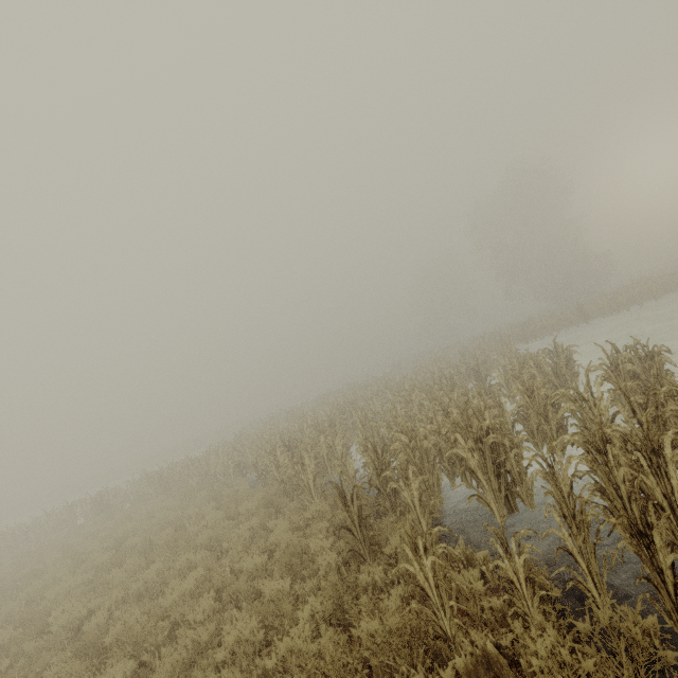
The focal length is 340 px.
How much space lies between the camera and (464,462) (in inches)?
305

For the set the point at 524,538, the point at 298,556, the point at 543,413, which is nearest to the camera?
the point at 524,538

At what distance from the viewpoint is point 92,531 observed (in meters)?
15.6

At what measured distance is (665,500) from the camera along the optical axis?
12.4 feet

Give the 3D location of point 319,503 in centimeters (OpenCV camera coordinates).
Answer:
(-49, 415, 855)

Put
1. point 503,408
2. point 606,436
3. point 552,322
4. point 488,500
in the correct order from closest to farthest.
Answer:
point 606,436, point 488,500, point 503,408, point 552,322

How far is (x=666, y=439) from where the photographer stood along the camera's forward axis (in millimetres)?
3680

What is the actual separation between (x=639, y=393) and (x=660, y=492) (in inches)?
204

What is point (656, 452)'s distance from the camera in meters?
3.77

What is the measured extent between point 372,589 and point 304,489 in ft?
13.3

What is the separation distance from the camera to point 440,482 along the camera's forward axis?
749cm

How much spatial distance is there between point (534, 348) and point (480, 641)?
25.1 meters

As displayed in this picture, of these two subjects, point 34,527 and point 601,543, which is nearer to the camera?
point 601,543

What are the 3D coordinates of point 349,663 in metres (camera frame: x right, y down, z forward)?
(0.12, 3.92, 4.09)

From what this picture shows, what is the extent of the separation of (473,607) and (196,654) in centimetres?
411

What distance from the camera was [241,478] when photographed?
49.9 ft

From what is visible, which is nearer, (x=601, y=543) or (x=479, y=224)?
(x=601, y=543)

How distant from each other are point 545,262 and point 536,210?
7.78 meters

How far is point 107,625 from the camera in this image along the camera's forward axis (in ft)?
23.1

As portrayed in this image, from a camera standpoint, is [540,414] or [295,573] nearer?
[295,573]
